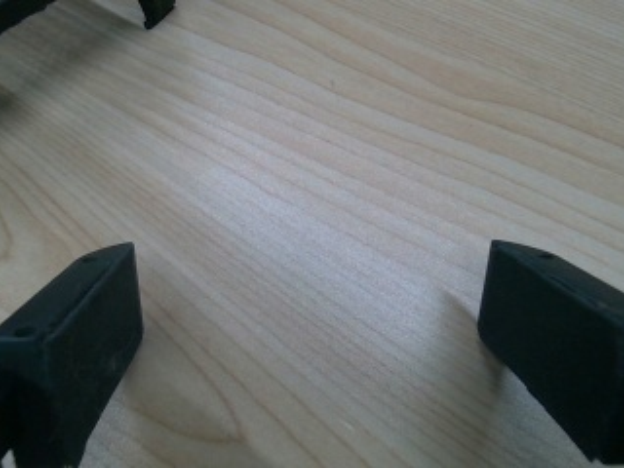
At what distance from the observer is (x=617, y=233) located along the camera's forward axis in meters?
0.127

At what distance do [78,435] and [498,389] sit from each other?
3.58 inches

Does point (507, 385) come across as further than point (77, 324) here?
Yes

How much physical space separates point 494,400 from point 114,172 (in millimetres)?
121

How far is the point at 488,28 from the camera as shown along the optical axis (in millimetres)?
164

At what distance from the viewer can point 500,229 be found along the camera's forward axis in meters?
0.126

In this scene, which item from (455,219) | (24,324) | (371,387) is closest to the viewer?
(24,324)

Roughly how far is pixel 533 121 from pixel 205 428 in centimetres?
13.6

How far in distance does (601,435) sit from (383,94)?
0.114 metres

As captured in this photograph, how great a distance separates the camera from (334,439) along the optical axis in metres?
0.097

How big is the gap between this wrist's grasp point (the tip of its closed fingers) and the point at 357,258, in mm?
15

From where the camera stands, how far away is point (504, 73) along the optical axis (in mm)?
155

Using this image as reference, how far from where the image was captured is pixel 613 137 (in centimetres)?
14.4

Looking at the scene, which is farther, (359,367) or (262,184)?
(262,184)

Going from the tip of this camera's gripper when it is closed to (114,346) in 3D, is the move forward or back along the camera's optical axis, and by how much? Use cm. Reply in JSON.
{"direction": "back", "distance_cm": 3.9}

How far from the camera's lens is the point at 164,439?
0.093m

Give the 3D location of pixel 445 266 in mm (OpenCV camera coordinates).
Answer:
(36, 9, 119)

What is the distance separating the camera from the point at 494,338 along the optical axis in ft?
0.324

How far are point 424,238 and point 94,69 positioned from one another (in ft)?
0.416

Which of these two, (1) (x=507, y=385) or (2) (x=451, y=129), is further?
(2) (x=451, y=129)

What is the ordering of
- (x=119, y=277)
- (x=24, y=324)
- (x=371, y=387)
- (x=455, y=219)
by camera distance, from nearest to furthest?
(x=24, y=324) → (x=119, y=277) → (x=371, y=387) → (x=455, y=219)

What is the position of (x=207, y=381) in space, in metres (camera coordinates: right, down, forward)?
(-0.025, 0.035, 0.100)

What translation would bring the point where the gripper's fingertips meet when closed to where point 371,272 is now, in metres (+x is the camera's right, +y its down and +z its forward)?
(0.017, 0.004, 0.004)

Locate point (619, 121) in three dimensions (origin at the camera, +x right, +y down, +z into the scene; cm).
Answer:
(10.0, -3.7, 14.7)

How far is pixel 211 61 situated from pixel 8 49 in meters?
0.076

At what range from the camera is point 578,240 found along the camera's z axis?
12.6cm

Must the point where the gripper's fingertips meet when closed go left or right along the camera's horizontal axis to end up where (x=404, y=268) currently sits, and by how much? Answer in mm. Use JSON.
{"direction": "right", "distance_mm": 26}
